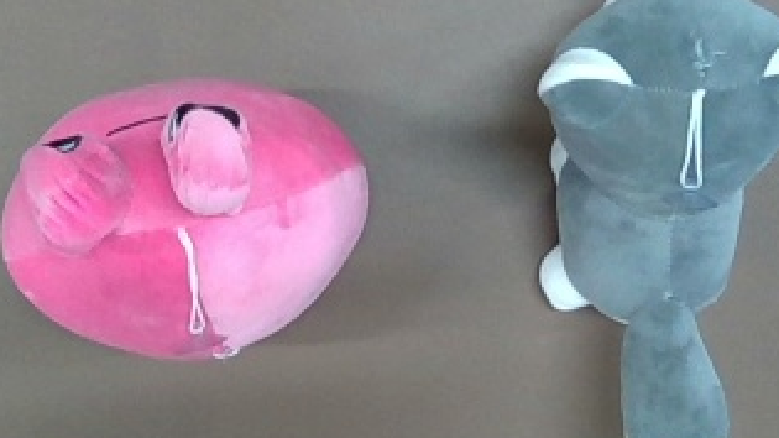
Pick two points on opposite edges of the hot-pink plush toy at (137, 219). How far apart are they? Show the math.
True size: about 18.1 cm
Edges: (3, 219), (364, 219)
Size in the image = 364 - 3 = 361 px
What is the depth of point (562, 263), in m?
0.556
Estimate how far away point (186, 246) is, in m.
0.436
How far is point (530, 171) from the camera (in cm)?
58.4
